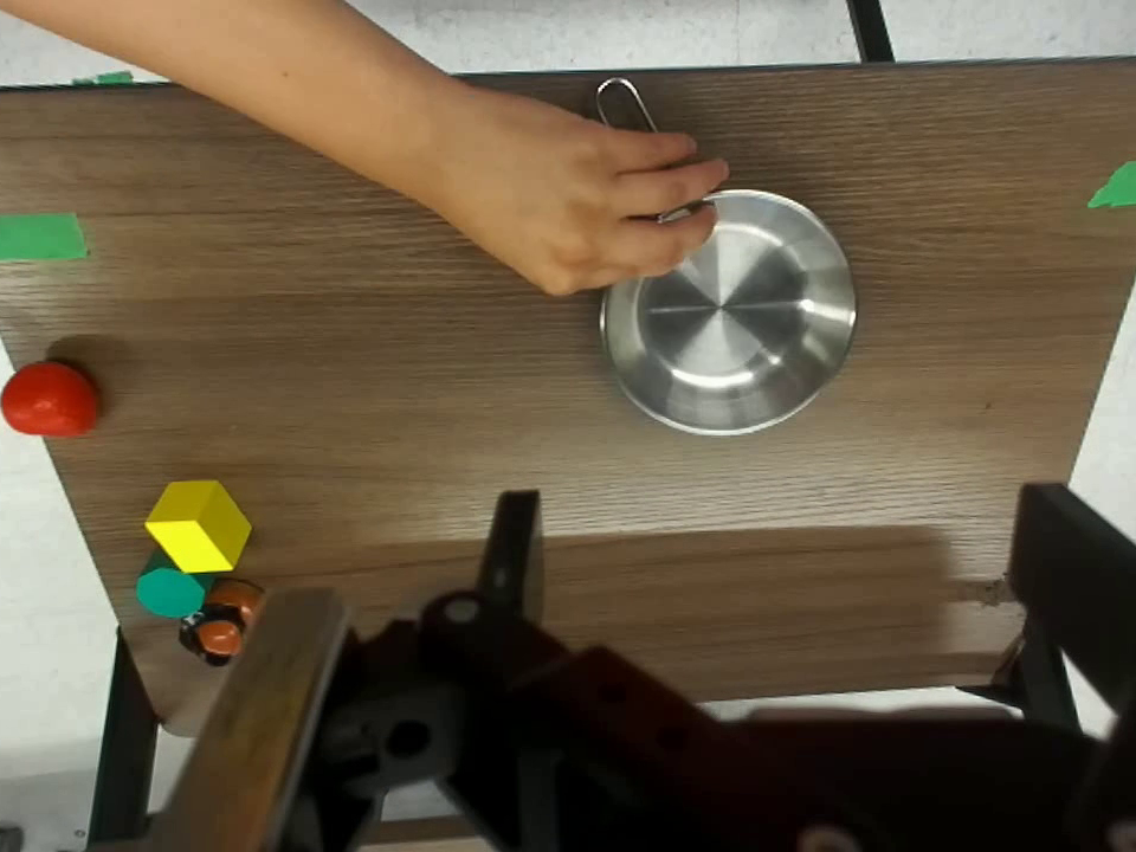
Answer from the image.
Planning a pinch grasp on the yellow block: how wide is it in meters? Approximately 0.060 m.
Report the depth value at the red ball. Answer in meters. Approximately 0.447 m.
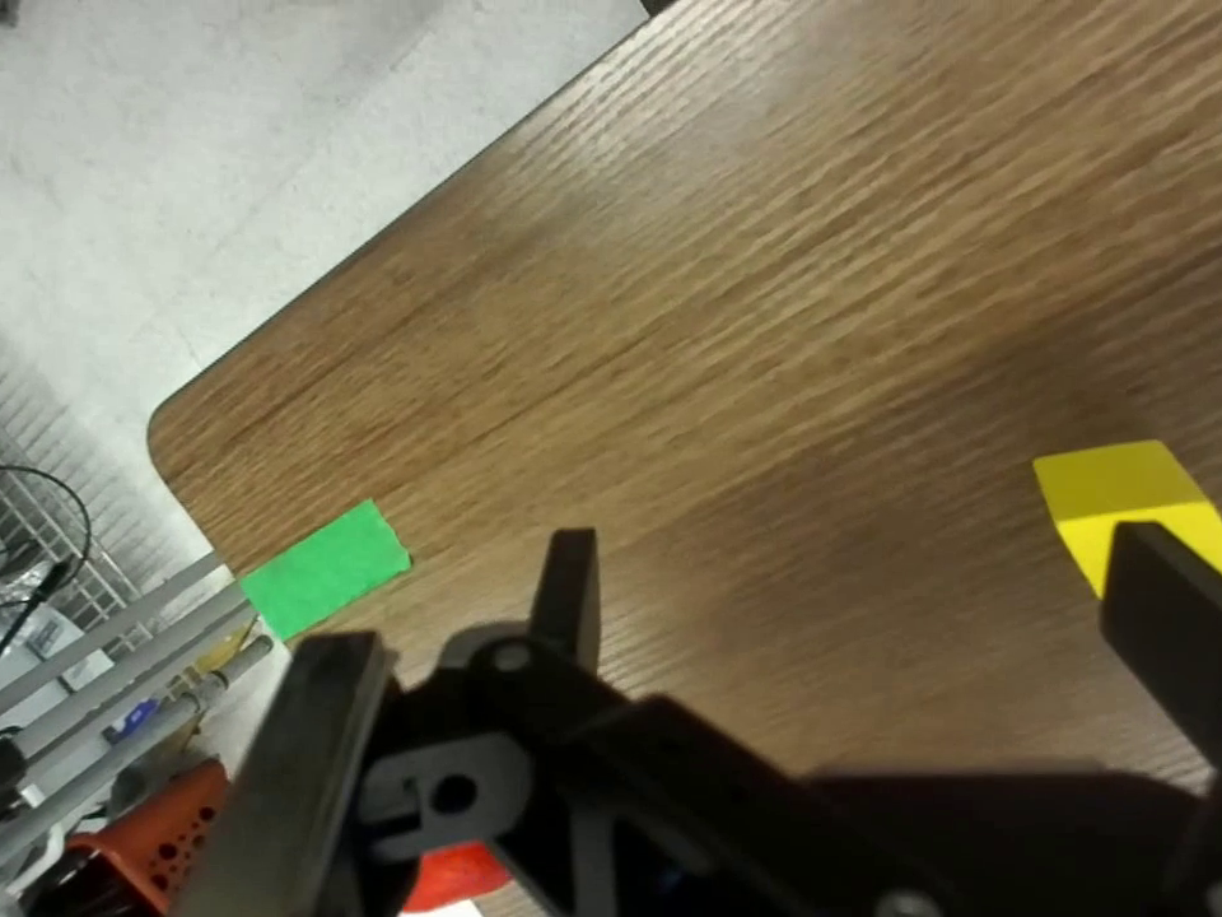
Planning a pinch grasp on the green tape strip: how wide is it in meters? Approximately 0.023 m.
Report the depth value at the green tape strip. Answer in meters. Approximately 0.280 m.
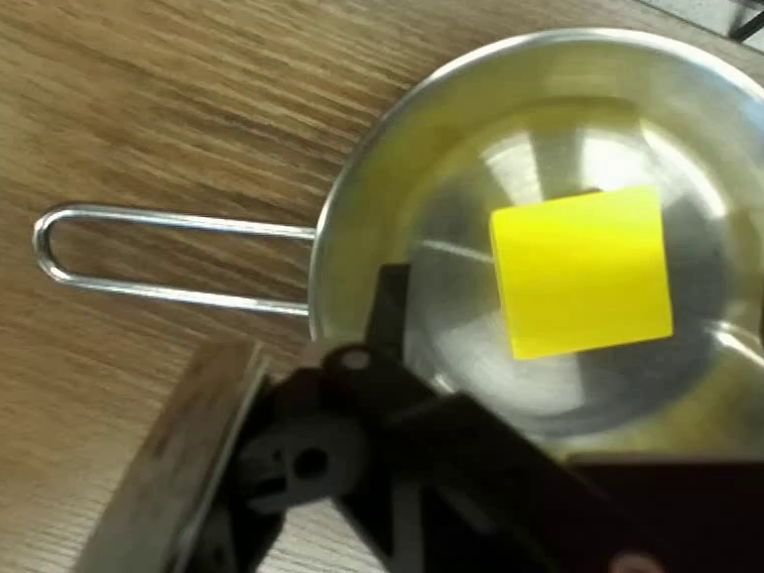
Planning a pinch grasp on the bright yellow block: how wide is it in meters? Approximately 0.041 m.
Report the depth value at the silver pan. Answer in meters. Approximately 0.187 m.
